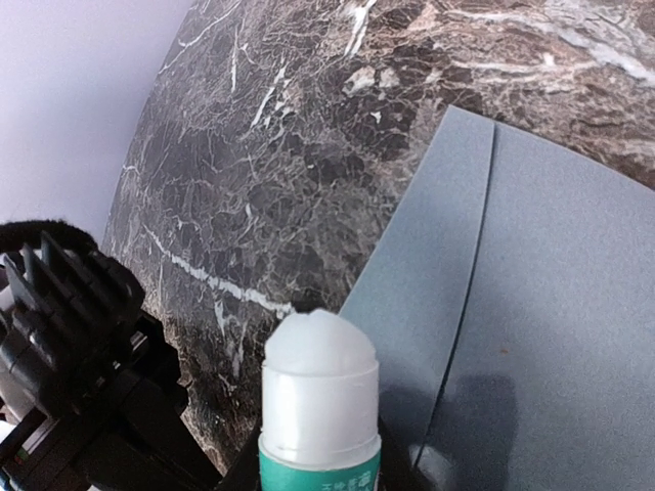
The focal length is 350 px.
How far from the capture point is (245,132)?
0.631ft

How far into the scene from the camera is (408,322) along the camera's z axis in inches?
3.69

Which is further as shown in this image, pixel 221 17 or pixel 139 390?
pixel 221 17

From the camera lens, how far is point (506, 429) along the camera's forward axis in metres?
0.067

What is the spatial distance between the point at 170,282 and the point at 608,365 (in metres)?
0.247

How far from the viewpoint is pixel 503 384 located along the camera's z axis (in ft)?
0.232

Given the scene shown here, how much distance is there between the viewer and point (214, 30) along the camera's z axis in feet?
0.991

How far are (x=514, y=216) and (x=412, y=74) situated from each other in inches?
2.51

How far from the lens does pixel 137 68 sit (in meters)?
0.475

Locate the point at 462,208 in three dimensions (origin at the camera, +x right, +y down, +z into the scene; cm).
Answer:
(3.9, -1.0, 8.9)

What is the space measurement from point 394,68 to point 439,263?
2.97 inches

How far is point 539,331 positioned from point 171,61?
0.517 m

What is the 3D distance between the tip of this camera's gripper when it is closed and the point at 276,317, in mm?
54

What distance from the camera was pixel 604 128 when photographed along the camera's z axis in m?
0.063

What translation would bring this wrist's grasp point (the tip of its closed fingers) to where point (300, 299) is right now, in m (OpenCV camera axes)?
(-0.007, -0.032, 0.038)

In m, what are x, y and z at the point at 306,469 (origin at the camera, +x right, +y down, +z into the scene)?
(-0.002, 0.035, 0.048)

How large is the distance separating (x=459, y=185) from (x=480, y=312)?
35 mm

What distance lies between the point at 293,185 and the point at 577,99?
0.367 feet

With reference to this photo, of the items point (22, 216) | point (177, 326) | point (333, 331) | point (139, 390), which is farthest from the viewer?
point (22, 216)

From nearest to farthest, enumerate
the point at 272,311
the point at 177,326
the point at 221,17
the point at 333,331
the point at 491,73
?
the point at 333,331 → the point at 491,73 → the point at 272,311 → the point at 177,326 → the point at 221,17

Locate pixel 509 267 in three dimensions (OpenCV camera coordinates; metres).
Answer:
(0.046, 0.005, 0.076)

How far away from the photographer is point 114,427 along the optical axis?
103 mm

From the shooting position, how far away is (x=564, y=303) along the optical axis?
65mm

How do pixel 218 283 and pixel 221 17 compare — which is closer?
pixel 218 283

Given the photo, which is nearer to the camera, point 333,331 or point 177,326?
point 333,331

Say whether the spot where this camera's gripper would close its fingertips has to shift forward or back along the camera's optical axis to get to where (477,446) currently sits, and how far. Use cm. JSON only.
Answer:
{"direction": "back", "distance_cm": 2.3}

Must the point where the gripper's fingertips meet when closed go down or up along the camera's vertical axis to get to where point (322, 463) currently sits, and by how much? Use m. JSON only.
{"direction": "up", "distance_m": 0.017}
